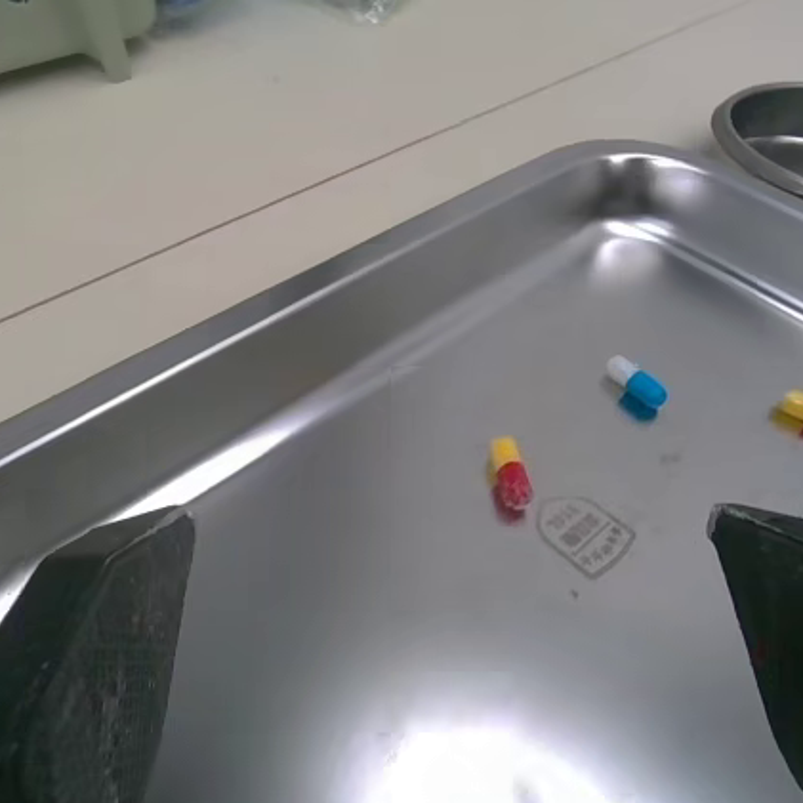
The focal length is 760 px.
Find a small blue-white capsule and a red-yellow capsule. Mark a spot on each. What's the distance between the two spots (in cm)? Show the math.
Small blue-white capsule: pixel (626, 372), depth ≈ 22.2 cm
Red-yellow capsule: pixel (512, 485), depth ≈ 19.0 cm
Difference in the image plane ≈ 5.0 cm
Depth difference = 22.2 − 19.0 = 3.2 cm
Distance = √(difference in the image plane² + depth difference²) = √(5.0² + 3.2²) = 5.9 cm
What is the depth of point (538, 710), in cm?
15.7
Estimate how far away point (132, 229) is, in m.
0.262
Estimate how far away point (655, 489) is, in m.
0.199
